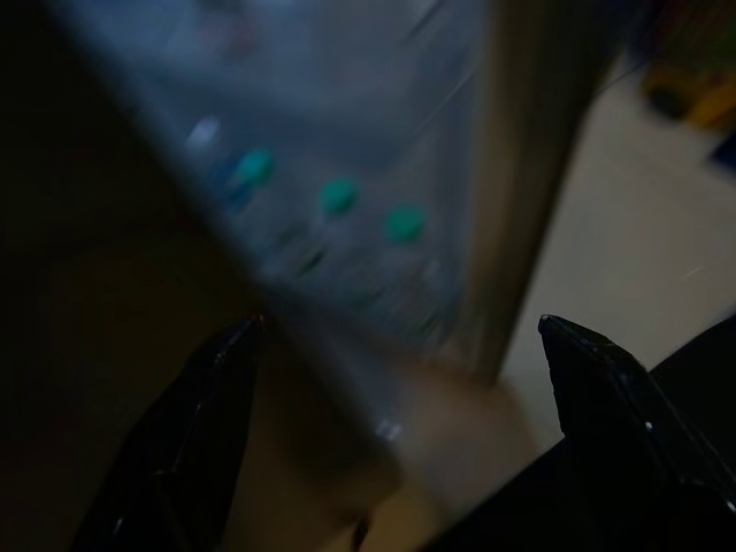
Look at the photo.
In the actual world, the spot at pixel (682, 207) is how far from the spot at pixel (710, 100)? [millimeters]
217
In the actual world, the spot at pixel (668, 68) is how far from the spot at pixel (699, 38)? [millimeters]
64
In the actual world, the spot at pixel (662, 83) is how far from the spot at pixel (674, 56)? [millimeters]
50
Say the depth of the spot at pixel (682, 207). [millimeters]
854
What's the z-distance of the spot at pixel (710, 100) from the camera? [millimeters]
869
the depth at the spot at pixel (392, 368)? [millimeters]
784
